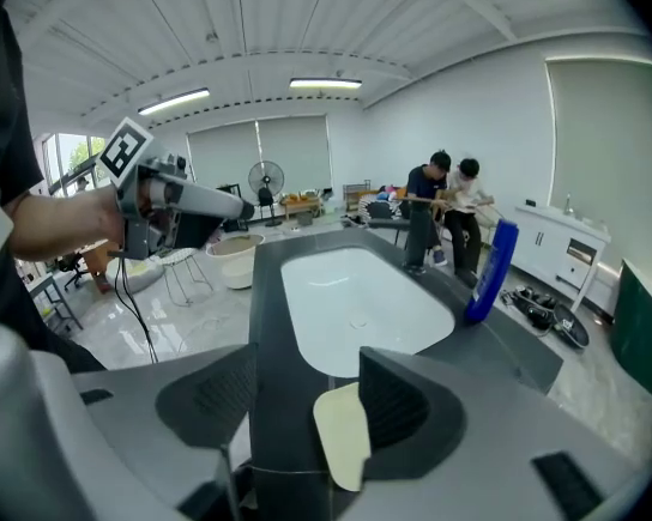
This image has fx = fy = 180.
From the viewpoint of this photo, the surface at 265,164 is 13.3 feet away.
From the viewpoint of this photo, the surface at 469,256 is 5.1 feet away.
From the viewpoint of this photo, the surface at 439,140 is 8.5 feet away.
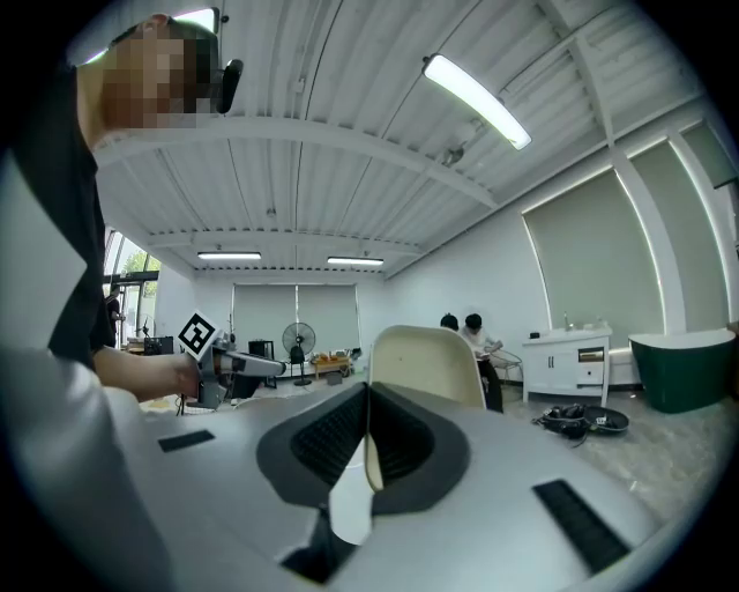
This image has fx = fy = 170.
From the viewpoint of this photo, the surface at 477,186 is 6.7 feet away.
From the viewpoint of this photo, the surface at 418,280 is 14.6 feet away.
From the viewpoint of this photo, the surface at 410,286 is 15.7 feet away.
